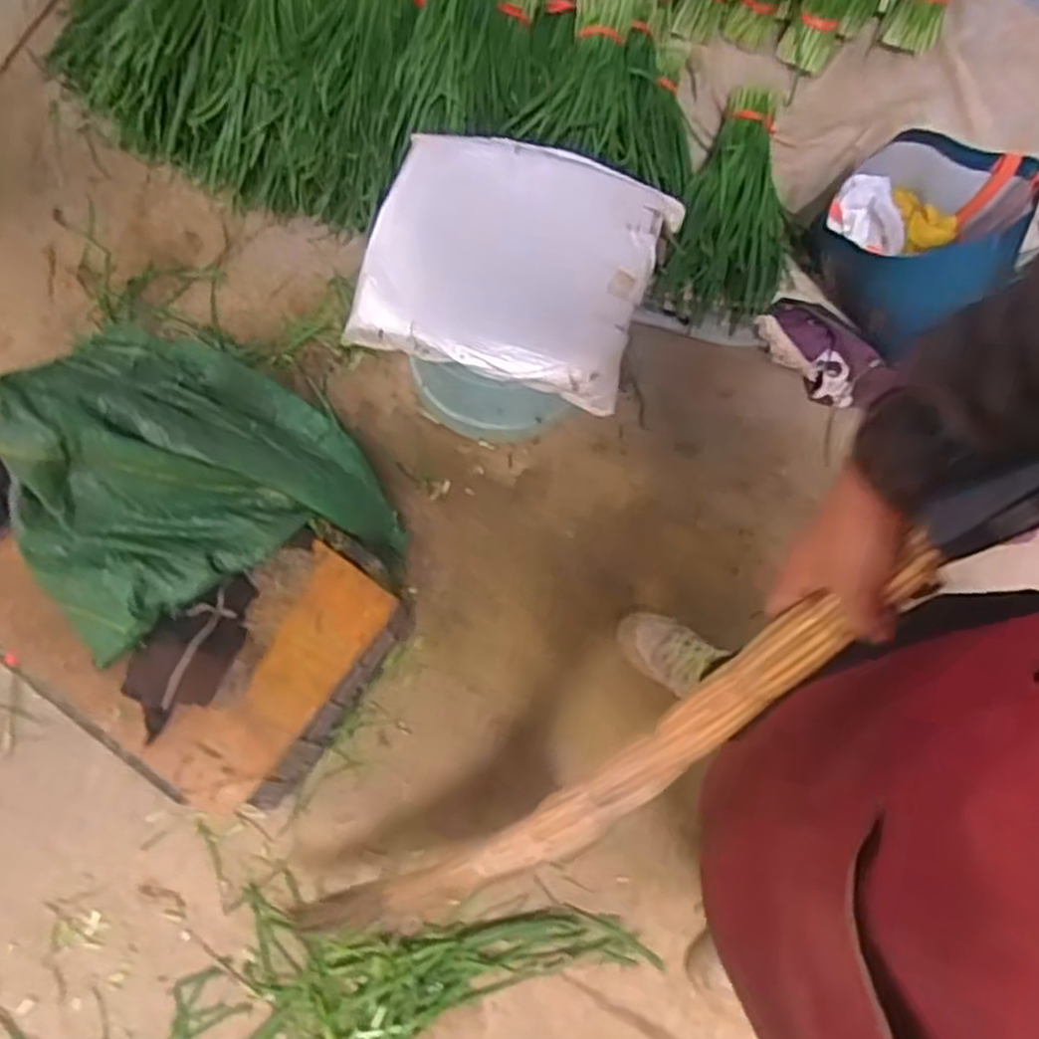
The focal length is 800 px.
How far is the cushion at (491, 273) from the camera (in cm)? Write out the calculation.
Opposite edges: (374, 222), (642, 299)
True size ≈ 37.4 cm
Size in the image = sqrt((642 - 374)^2 + (299 - 222)^2) = 279 px
Distance = focal length * true size / size in the image = 800 * 37.4 / 279 = 107.2 cm
